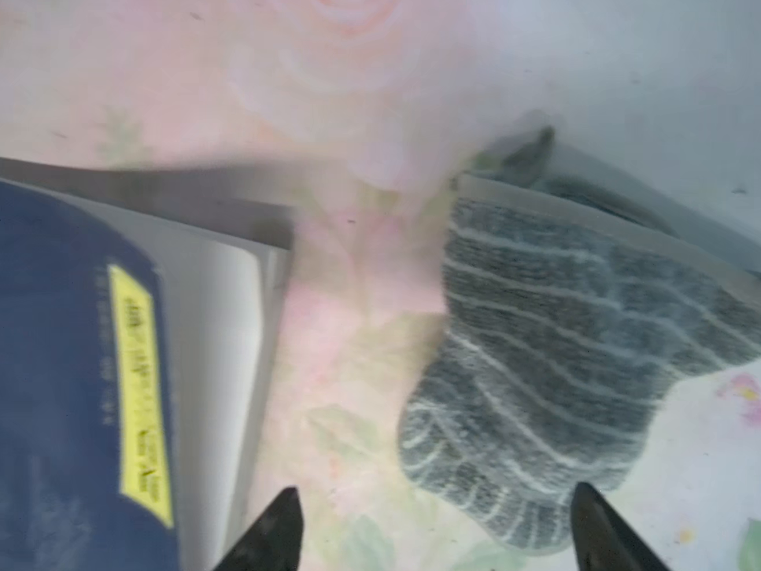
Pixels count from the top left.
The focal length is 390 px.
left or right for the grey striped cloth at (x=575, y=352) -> Right.
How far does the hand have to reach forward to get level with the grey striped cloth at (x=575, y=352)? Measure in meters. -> Approximately 0.039 metres.
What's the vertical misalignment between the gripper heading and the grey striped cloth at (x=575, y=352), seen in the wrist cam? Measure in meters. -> Up by 0.011 metres.
